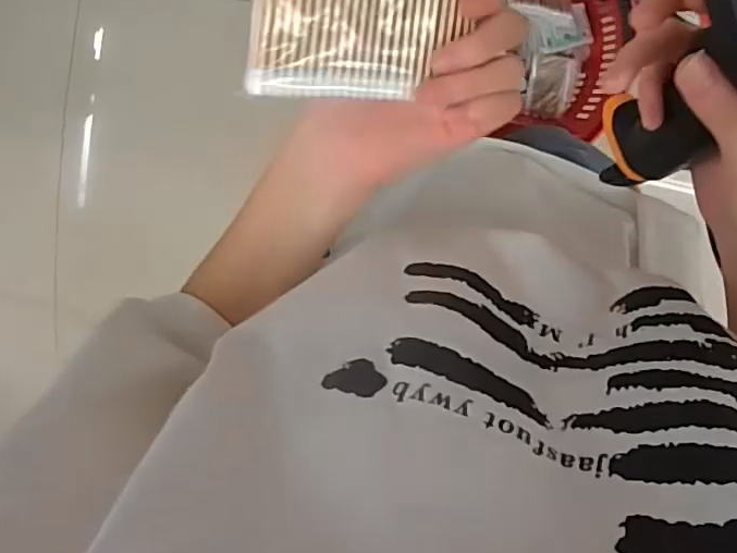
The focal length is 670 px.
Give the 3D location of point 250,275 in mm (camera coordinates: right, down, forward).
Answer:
(-64, 0, 361)

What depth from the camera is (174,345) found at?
0.35 metres

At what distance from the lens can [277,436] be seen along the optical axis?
245 millimetres

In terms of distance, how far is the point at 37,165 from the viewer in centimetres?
140.9

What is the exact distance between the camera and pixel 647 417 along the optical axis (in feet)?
0.83

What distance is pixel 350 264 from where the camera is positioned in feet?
1.13

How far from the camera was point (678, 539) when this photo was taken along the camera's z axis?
0.690 ft

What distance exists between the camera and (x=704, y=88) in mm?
209

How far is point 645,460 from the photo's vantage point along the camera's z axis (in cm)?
24.1

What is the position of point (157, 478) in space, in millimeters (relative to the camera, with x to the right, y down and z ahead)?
(-75, 72, 221)

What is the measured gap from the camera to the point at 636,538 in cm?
21.5

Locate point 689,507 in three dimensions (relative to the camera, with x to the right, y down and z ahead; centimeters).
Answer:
(11.7, 9.0, 21.9)
